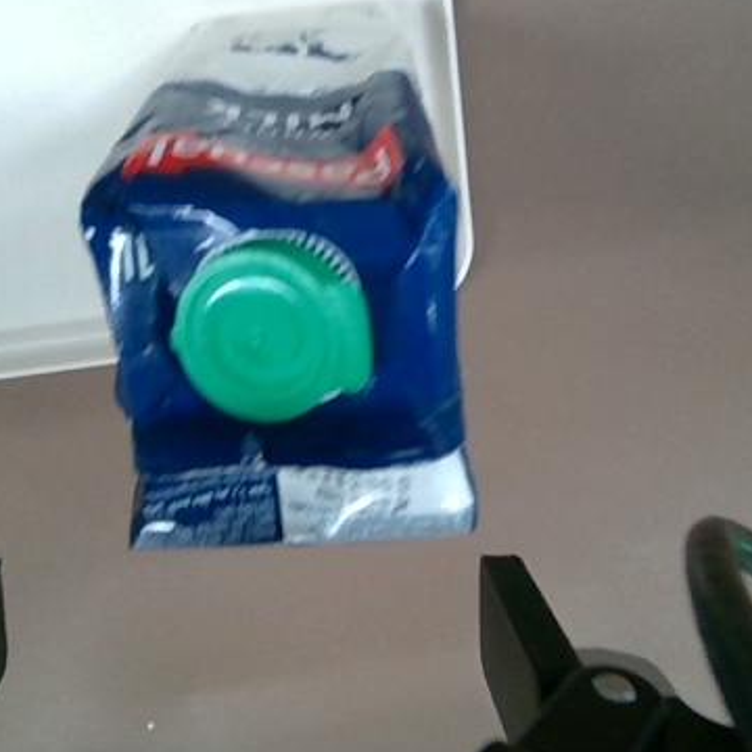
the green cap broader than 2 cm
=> Yes.
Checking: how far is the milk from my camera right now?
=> About 14.1 cm from the camera.
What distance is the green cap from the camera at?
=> It's 13.8 cm away.
